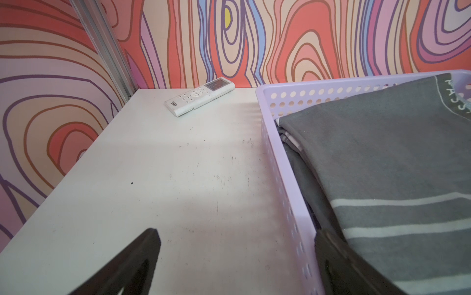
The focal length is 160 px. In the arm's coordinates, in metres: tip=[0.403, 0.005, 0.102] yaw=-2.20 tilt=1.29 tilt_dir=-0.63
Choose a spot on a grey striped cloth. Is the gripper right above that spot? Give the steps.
Grey striped cloth: pixel (385, 143)
Spot straight below the gripper: (238, 276)
Gap right in the picture ≈ 0.173 m
Gap up in the picture ≈ 0.105 m
Picture right, in the arm's axes = (cos(yaw), sin(yaw)) = (cos(-2.20), sin(-2.20)) = (-0.589, -0.808)
Picture up, in the arm's axes = (-sin(yaw), cos(yaw)) = (0.808, -0.589)
Move = gap right × picture right + gap up × picture up = 0.173 × (-0.589, -0.808) + 0.105 × (0.808, -0.589) = (-0.017, -0.202) m
Target = tip + move = (0.403, 0.005) + (-0.017, -0.202) = (0.386, -0.197) m
Length of the move = √((-0.017)² + (-0.202)²) = 0.203 m
Lined up (within 0.02 m)? 0.203 ≥ 0.02, so no
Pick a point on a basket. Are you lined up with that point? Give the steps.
Basket: pixel (283, 98)
Spot straight below the gripper: (238, 276)
Gap right in the picture ≈ 0.073 m
Gap up in the picture ≈ 0.192 m
Picture right, in the arm's axes = (cos(yaw), sin(yaw)) = (cos(-2.20), sin(-2.20)) = (-0.589, -0.808)
Picture up, in the arm's axes = (-sin(yaw), cos(yaw)) = (0.808, -0.589)
Move = gap right × picture right + gap up × picture up = 0.073 × (-0.589, -0.808) + 0.192 × (0.808, -0.589) = (0.112, -0.172) m
Target = tip + move = (0.403, 0.005) + (0.112, -0.172) = (0.515, -0.167) m
Length of the move = √(0.112² + (-0.172)²) = 0.205 m
Lined up (within 0.02 m)? 0.205 ≥ 0.02, so no
